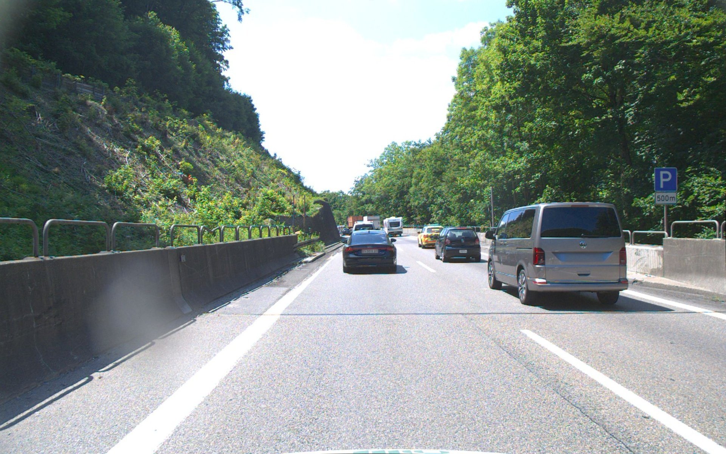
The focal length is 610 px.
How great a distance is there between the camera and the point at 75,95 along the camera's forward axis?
143 feet

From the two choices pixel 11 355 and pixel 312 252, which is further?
pixel 312 252

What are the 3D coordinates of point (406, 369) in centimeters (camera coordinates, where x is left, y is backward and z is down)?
(-42, -678, 155)

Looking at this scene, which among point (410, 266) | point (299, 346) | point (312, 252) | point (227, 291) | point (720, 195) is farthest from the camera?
point (312, 252)

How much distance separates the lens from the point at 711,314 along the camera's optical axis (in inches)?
419

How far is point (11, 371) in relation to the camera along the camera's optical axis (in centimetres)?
551

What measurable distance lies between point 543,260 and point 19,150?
26453 mm

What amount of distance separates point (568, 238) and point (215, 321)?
20.9 feet

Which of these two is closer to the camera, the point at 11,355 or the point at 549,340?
the point at 11,355

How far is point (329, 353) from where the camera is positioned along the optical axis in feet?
24.8

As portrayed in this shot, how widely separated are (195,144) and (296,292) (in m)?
39.0

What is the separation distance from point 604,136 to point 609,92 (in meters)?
2.03

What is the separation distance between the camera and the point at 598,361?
704 centimetres

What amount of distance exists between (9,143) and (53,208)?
28.9 feet

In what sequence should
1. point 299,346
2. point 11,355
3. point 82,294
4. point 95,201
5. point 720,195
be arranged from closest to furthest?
point 11,355, point 82,294, point 299,346, point 720,195, point 95,201

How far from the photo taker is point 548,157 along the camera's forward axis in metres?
38.5

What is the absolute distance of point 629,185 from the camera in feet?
88.8

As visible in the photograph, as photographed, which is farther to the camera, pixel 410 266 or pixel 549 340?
pixel 410 266

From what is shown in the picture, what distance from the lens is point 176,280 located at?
35.6ft

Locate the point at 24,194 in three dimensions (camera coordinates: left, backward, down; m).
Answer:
(13.71, -24.28, -1.10)

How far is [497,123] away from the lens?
44192mm

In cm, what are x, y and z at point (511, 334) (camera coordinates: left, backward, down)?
(-208, -888, 154)

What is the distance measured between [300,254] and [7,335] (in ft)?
80.5
